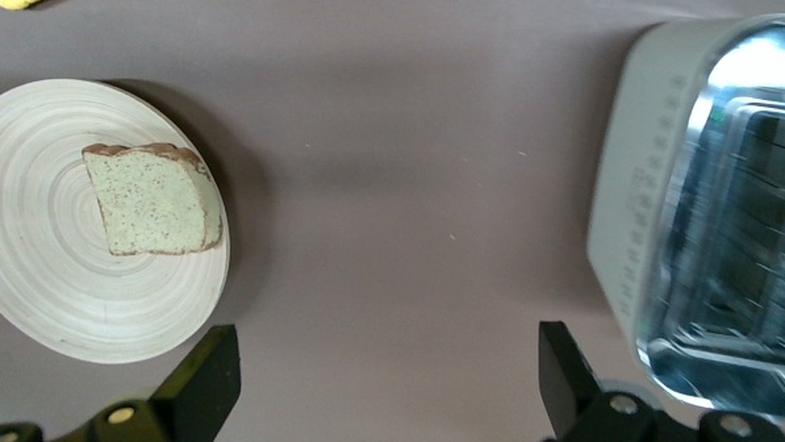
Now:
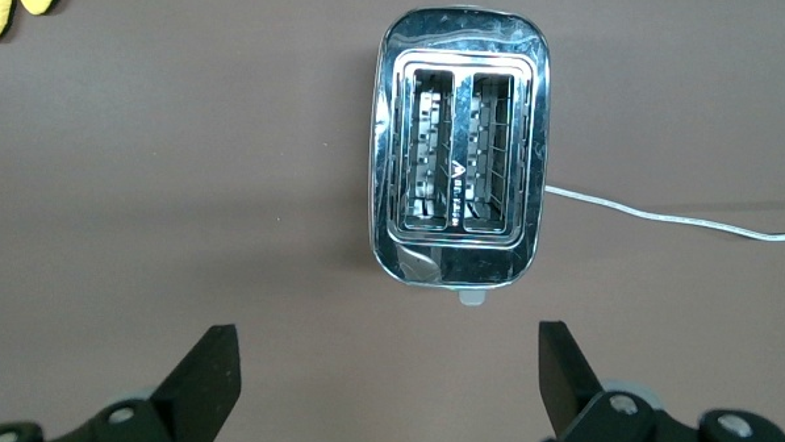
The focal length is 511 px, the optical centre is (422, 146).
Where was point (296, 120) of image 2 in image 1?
[487, 119]
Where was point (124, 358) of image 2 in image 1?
[264, 364]
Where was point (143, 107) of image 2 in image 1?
[297, 87]
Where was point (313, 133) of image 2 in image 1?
[508, 138]
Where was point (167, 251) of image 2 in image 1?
[317, 259]
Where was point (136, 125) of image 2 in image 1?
[287, 109]
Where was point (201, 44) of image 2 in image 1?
[373, 11]
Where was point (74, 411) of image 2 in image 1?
hidden
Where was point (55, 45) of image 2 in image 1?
[194, 1]
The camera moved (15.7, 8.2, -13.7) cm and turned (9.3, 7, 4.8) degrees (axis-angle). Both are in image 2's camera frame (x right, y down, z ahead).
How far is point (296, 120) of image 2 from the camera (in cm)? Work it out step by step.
Same point in image 1: (487, 119)
Lens distortion: small
Without the rotation = (487, 119) rotated by (-9.3, -7, -4.8) degrees = (425, 199)
Parallax in x = 425 - 296 = 129 px
Pixels from centre = 425 - 422 = 3 px
Depth = (focal length × move right - pixels from centre × move ahead) / parallax = (511 × 15.7 - 3 × (-13.7)) / 129 = (8022.7 - (-41.1)) / 129 = 8063.8 / 129 = 62.5 cm
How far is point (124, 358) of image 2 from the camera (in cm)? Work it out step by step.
Same point in image 1: (264, 364)
Lens distortion: small
Without the rotation = (264, 364) rotated by (-9.3, -7, -4.8) degrees = (199, 502)
Parallax in y = 502 - 358 = 144 px
Pixels from centre = 502 - 146 = 356 px
Depth = (focal length × move down - pixels from centre × move ahead) / parallax = (511 × 8.2 - 356 × (-13.7)) / 144 = (4190.2 - (-4877.2)) / 144 = 9067.4 / 144 = 63.0 cm
